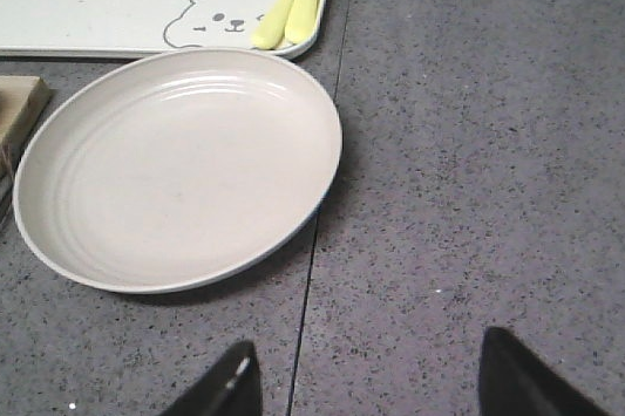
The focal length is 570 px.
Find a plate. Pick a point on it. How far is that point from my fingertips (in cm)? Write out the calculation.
Where the fingertips would meet: at (375, 376), depth ≈ 11.7 cm
Plate: at (176, 171), depth ≈ 37.6 cm
Ahead = object depth - fingertip depth = 37.6 - 11.7 = 25.9 cm
Right of the fingertips ≈ -12.8 cm
Down from the fingertips ≈ -6.4 cm
Total distance = √(ahead² + right² + down²) = √(25.9² + (-12.8)² + (-6.4)²) = 29.6 cm
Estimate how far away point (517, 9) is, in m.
0.452
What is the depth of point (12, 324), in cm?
31.7
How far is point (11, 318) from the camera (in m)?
0.320
